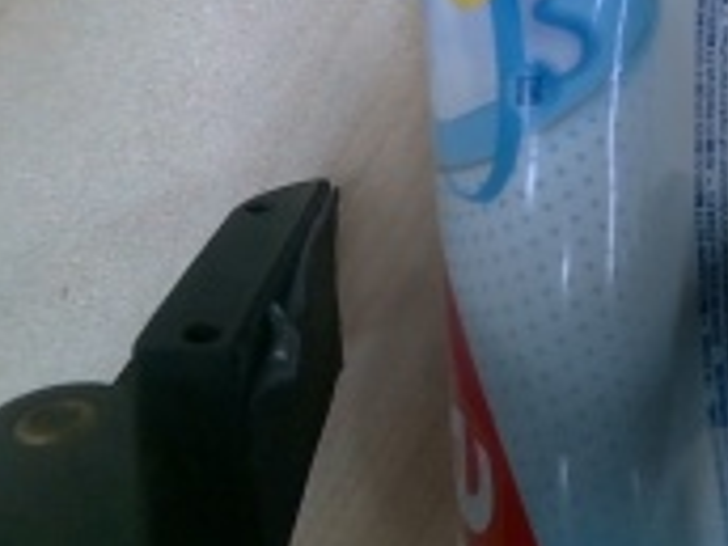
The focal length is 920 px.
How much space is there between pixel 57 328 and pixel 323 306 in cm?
4.1

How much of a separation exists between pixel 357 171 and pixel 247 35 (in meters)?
0.02

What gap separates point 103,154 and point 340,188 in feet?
0.09

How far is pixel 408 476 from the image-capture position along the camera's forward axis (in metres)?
0.12

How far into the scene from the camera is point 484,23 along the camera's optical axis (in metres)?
0.08

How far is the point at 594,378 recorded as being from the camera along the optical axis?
80 mm

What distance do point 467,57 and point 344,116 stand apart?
0.03 m

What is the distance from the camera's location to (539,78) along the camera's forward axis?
77 millimetres

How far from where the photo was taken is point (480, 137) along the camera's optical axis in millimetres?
80

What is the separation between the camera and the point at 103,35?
0.11m

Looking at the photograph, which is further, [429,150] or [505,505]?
[429,150]

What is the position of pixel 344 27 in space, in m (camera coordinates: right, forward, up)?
(-0.002, 0.111, 0.030)

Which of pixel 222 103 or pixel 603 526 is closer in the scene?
pixel 603 526

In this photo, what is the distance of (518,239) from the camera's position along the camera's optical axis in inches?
3.14

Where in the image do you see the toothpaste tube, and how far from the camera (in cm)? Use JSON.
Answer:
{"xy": [615, 209], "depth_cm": 7.8}

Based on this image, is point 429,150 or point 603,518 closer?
point 603,518

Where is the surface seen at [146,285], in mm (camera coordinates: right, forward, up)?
(-26, 115, -1)

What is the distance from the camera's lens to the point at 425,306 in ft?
0.38
